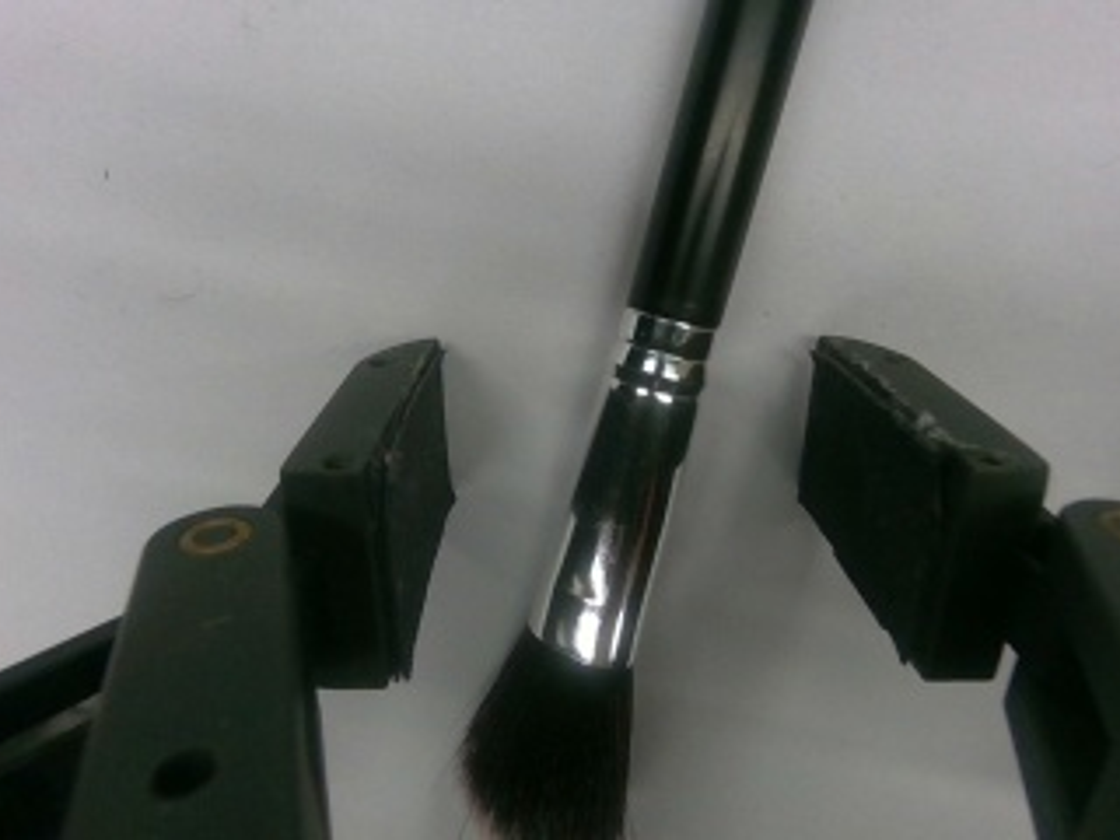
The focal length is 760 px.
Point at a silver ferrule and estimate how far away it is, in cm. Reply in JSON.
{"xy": [586, 610], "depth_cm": 10.2}
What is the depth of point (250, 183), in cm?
9.9
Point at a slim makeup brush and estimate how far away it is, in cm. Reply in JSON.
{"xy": [544, 750], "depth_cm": 10.4}
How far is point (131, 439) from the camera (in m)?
0.107
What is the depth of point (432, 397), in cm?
8.9
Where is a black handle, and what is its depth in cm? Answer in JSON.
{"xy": [747, 50], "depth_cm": 8.7}
